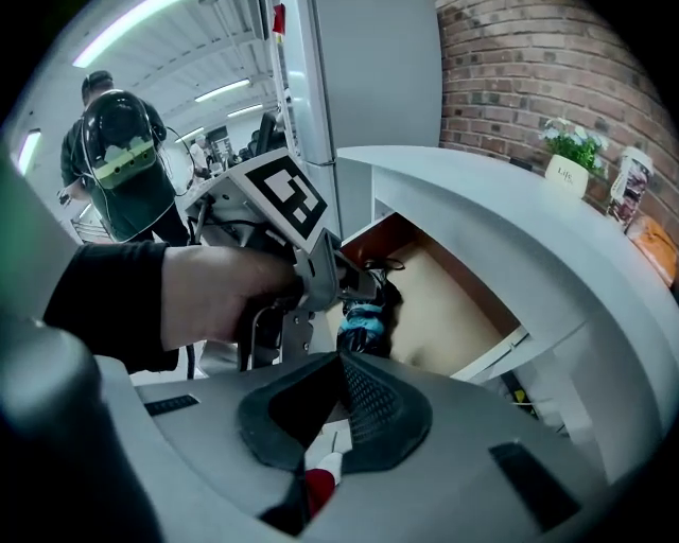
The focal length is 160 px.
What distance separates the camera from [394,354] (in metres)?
0.25

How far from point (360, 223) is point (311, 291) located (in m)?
0.60

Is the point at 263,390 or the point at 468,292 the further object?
the point at 468,292

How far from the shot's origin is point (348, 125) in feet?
1.32

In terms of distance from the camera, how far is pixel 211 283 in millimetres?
102

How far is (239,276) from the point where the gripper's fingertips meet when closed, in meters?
0.09

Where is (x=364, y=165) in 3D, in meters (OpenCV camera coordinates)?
(0.090, -0.388, 0.507)

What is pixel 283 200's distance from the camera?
4.31 inches

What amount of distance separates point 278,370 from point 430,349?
9.98 inches

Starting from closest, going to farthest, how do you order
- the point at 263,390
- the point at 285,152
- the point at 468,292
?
the point at 263,390 → the point at 285,152 → the point at 468,292

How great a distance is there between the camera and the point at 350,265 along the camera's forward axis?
15.6 centimetres

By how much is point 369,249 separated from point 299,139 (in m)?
0.76

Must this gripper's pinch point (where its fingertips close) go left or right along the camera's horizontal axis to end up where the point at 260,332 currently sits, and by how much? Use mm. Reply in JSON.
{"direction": "left", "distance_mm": 54}

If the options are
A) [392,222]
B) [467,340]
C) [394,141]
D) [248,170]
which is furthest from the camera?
[394,141]

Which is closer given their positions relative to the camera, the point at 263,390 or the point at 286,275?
the point at 263,390

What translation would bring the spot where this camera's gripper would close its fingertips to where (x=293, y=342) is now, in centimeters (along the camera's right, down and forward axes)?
(-3.1, 0.3, 1.8)

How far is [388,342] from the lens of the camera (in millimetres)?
265

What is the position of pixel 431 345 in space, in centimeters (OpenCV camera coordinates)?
(15.0, 11.7, 22.9)

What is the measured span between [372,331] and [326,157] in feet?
1.73

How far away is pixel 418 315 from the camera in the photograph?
0.872ft

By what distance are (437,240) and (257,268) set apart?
0.617 ft

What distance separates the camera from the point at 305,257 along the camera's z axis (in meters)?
0.11

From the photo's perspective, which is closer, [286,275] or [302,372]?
[302,372]

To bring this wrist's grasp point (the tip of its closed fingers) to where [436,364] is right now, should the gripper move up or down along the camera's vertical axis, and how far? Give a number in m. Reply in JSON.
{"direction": "down", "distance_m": 0.089}

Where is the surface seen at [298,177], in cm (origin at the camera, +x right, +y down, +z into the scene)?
(-3.5, -8.2, 12.2)

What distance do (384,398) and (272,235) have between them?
12.1cm

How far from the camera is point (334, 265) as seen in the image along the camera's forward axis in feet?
0.43
